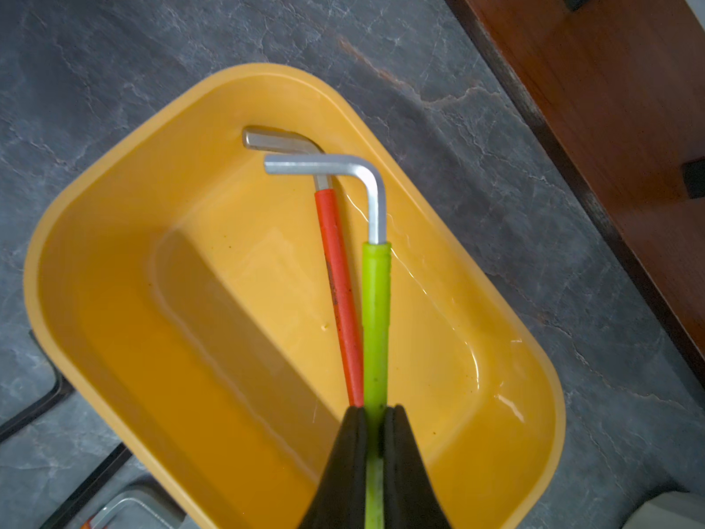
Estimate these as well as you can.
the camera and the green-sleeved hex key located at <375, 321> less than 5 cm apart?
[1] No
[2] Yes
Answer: 1
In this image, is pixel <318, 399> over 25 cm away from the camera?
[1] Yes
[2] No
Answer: 2
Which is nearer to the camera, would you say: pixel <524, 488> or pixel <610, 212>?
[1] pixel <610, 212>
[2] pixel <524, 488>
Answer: 2
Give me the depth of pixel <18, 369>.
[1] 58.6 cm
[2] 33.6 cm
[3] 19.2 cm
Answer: 3
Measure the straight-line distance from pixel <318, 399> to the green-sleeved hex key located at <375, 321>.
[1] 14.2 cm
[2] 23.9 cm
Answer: 1
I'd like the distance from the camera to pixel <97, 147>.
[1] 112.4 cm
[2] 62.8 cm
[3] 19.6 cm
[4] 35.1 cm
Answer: 3
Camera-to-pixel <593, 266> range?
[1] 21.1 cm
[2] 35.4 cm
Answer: 1
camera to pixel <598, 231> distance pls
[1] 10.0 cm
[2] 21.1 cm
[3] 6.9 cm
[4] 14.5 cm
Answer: 2
